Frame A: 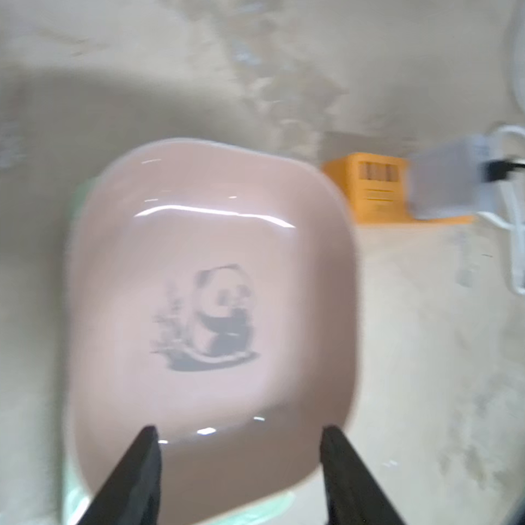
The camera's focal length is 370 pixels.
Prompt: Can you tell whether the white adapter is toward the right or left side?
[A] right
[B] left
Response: A

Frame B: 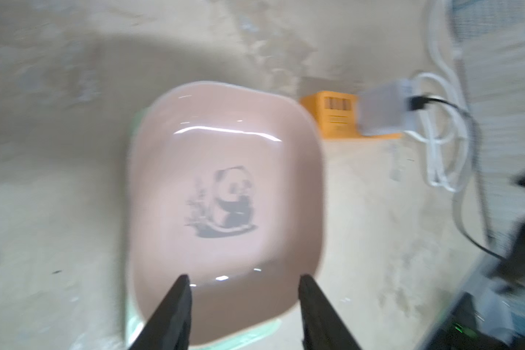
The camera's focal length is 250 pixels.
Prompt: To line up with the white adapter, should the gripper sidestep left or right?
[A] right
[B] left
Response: A

